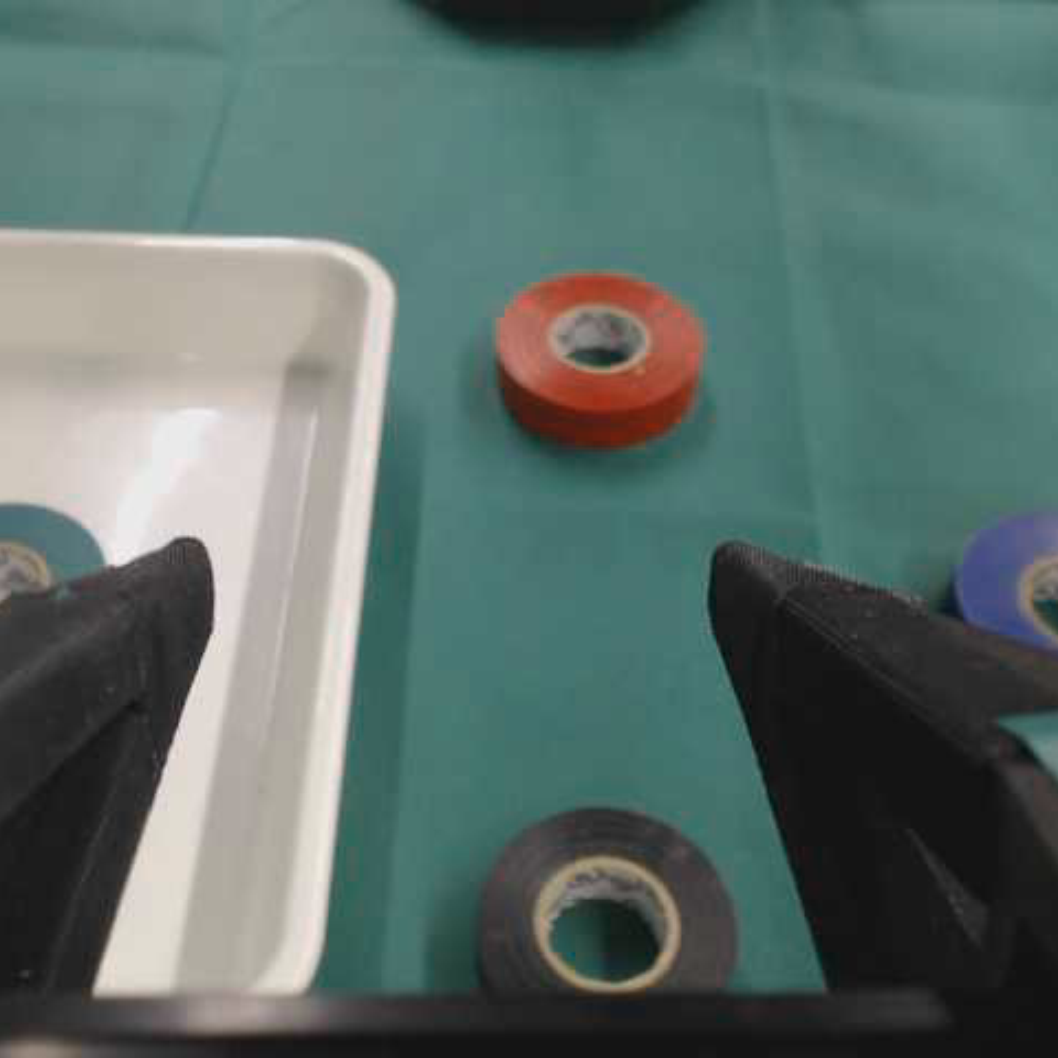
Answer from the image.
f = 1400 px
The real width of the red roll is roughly 0.072 m.
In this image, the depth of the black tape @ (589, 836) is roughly 0.376 m.
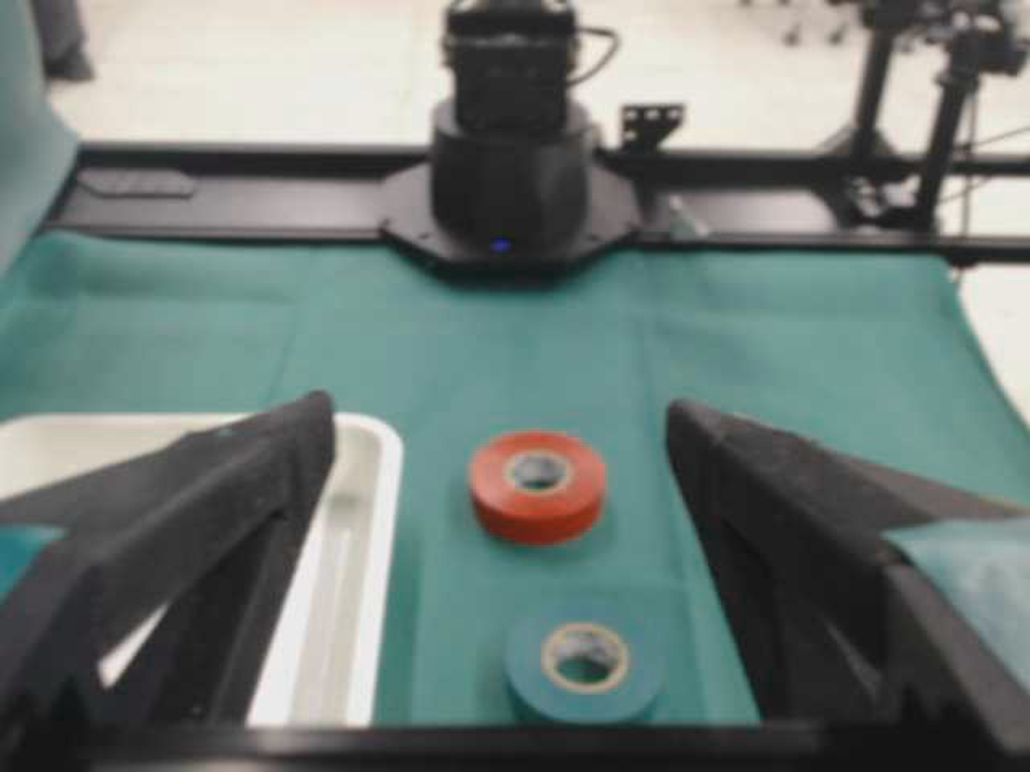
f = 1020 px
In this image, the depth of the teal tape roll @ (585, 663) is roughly 0.478 m.
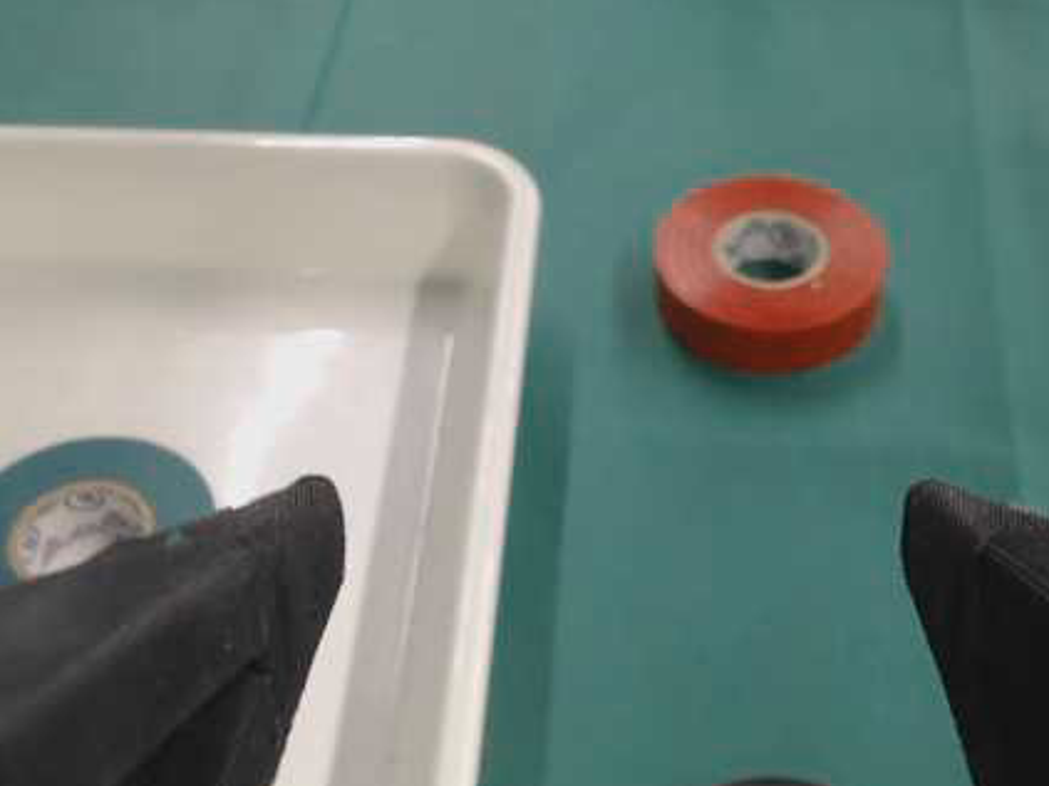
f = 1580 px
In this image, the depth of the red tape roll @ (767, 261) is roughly 0.531 m.
